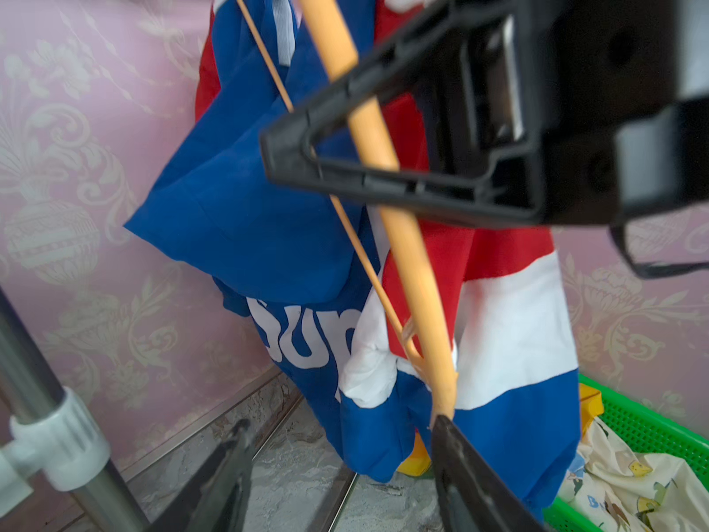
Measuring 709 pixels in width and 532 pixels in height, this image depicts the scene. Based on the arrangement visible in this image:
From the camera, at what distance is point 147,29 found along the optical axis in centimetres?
32.6

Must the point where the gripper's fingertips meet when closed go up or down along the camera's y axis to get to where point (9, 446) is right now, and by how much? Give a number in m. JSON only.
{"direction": "down", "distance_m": 0.030}

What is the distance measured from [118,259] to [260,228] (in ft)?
1.006

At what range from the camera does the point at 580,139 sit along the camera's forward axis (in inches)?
2.66

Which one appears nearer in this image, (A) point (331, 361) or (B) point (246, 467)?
(B) point (246, 467)

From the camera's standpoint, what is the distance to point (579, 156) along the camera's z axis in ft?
0.222

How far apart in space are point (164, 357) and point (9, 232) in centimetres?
26.1

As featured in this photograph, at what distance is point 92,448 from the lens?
16.4cm

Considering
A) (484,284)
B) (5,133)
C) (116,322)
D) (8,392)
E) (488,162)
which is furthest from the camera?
(116,322)

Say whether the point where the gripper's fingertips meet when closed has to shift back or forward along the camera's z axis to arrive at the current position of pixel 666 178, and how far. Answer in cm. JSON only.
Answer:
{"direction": "back", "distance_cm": 3.5}

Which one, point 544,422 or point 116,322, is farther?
point 116,322

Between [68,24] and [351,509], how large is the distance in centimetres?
67.3

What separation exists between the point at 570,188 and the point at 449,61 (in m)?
0.049

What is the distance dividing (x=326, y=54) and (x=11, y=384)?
186 mm

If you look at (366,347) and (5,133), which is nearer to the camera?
(366,347)

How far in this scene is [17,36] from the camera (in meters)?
0.262

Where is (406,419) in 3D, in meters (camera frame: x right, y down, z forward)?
(0.048, 0.135, 0.285)

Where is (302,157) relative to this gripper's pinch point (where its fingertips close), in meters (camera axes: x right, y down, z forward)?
(-0.012, -0.079, -0.008)

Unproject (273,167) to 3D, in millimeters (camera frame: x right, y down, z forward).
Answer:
(-24, -27, 86)

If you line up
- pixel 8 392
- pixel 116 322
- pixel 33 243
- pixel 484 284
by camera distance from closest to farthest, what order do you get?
pixel 8 392, pixel 484 284, pixel 33 243, pixel 116 322

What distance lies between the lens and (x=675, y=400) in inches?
20.21

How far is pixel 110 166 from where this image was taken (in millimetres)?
346

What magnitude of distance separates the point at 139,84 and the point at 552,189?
441mm

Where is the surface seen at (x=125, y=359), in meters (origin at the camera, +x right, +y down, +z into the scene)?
(-0.350, 0.133, 0.443)

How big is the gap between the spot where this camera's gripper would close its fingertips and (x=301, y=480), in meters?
0.504

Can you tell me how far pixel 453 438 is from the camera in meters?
0.083

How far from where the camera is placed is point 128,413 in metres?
0.479
